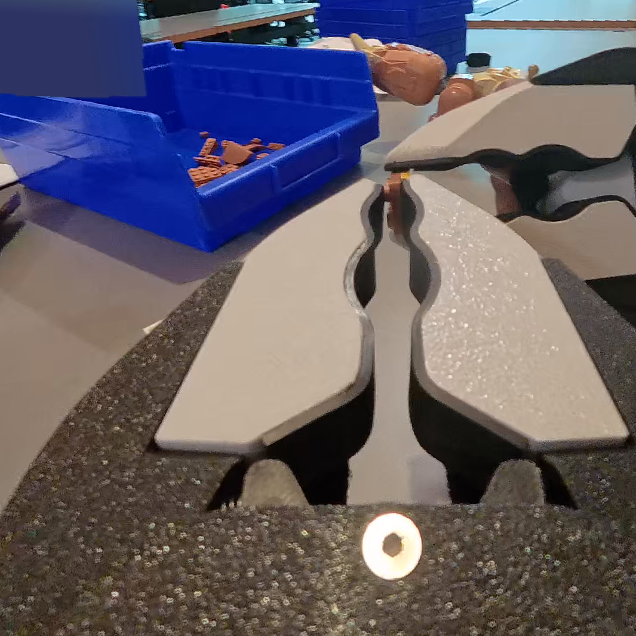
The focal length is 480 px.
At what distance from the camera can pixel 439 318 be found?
82mm

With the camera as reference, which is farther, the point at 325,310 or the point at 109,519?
the point at 325,310

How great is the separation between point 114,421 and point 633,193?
0.181 meters

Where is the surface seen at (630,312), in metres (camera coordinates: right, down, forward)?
(0.108, -0.002, 0.155)

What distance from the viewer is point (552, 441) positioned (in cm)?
6.4

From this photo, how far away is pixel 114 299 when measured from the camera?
320 mm

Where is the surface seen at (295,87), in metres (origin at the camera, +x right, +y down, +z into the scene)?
(-0.023, -0.230, 0.449)

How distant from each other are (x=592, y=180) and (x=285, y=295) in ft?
0.476

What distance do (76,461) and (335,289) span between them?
44mm

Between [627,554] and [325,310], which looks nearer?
[627,554]

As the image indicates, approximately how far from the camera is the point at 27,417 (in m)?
0.256

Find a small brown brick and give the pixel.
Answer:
(392, 203)

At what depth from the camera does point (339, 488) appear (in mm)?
199

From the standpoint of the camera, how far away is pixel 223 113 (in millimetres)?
534

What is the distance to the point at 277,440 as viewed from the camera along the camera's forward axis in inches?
2.77

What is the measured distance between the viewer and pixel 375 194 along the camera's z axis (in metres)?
0.112

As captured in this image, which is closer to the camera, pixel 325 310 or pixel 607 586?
pixel 607 586

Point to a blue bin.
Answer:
(171, 141)

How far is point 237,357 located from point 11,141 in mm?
461
